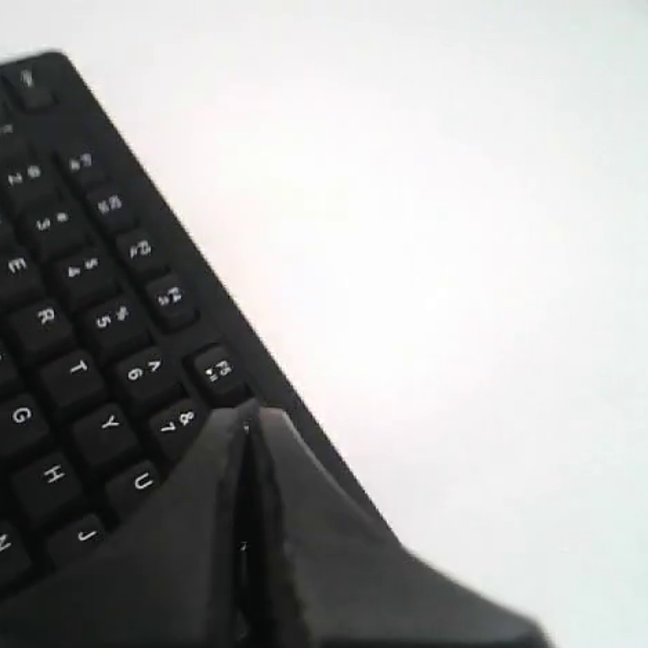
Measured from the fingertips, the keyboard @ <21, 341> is 3.9in away.
